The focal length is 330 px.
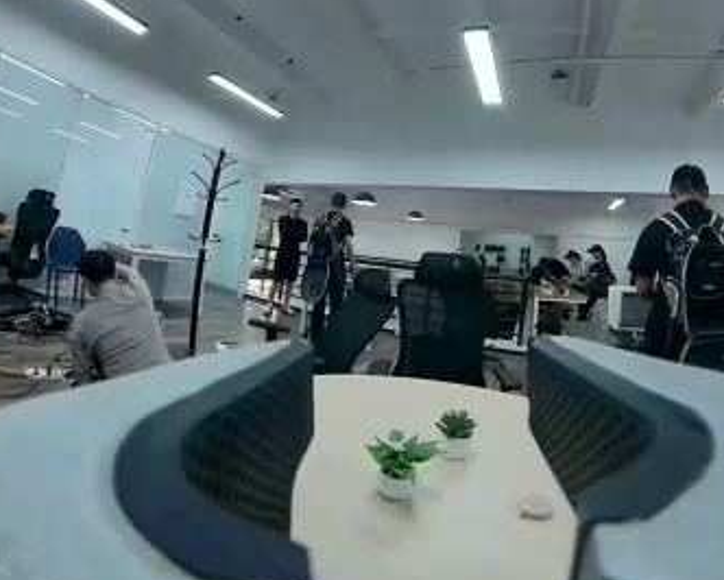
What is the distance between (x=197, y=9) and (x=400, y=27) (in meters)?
2.447

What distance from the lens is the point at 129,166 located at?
3776mm

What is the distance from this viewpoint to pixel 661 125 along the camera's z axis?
2.773 metres

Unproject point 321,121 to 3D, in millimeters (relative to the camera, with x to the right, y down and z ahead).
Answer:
(-755, -2723, 4978)

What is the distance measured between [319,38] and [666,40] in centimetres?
407.4

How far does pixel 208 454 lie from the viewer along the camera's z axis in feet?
0.215

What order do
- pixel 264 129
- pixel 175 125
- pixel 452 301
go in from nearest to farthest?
pixel 452 301, pixel 175 125, pixel 264 129

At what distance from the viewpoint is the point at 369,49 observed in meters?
3.367

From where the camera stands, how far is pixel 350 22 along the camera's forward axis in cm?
295.0

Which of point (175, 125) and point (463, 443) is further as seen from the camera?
point (175, 125)

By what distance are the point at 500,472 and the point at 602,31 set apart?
355.1 cm

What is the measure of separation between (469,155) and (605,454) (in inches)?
179.28

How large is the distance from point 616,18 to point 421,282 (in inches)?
114.74

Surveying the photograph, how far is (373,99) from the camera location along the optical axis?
4.545 metres

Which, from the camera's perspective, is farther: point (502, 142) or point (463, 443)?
point (502, 142)

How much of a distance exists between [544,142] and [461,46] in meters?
1.691

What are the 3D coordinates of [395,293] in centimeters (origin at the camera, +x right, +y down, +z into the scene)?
(17.9, 2.1, 181.0)

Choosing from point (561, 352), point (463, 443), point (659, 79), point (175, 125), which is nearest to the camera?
point (561, 352)

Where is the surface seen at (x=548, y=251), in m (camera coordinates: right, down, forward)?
(2.554, -0.414, 4.107)

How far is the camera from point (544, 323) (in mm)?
3880

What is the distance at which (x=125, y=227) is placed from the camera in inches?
152.85

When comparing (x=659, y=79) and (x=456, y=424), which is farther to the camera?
(x=659, y=79)

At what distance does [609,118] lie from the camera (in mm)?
3081
